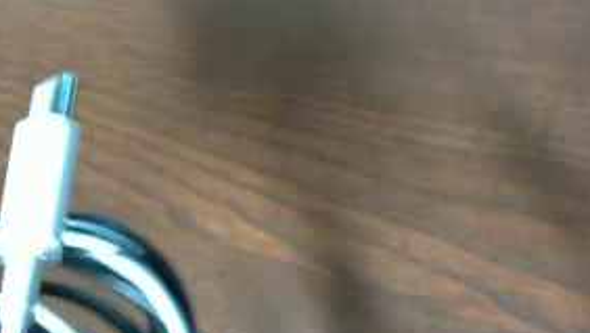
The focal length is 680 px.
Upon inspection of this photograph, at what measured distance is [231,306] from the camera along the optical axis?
351 millimetres

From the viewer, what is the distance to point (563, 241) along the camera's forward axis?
0.316 metres

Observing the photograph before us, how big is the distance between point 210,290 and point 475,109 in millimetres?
162

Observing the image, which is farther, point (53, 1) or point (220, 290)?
point (53, 1)

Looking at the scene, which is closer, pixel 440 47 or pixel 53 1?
pixel 440 47

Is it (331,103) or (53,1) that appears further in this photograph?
(53,1)

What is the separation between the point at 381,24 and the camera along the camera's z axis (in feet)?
1.265

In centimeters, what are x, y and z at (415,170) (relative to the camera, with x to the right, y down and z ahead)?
(5.8, 0.3, 34.9)

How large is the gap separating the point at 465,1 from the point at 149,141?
0.627 feet

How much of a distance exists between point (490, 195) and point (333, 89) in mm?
101

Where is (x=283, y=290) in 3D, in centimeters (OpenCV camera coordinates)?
(-0.7, 6.3, 34.6)

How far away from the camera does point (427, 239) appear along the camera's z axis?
1.097ft

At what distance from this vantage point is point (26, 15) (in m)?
0.480

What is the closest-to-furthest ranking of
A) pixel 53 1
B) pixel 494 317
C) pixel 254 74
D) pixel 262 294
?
1. pixel 494 317
2. pixel 262 294
3. pixel 254 74
4. pixel 53 1

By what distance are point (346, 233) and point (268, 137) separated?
7.2 centimetres

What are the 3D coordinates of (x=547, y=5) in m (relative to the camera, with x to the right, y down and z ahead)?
(0.122, -0.079, 0.360)

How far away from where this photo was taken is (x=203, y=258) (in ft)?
1.200

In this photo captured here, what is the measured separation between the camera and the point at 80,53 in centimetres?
45.0

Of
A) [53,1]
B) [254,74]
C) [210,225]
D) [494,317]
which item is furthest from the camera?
[53,1]

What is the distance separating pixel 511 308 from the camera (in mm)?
312

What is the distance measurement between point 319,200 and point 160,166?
10.0 centimetres

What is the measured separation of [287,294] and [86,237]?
206 mm

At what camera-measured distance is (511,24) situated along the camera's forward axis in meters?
0.362
